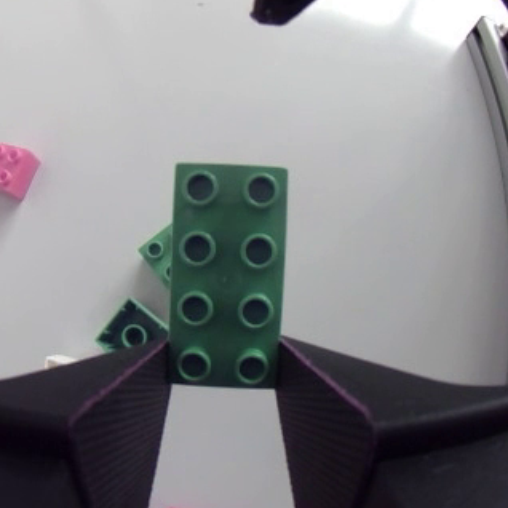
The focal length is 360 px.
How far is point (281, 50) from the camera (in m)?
0.25
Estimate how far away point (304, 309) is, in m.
0.21
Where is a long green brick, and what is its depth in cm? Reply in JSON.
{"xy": [229, 277], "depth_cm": 9.5}
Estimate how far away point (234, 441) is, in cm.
19.0
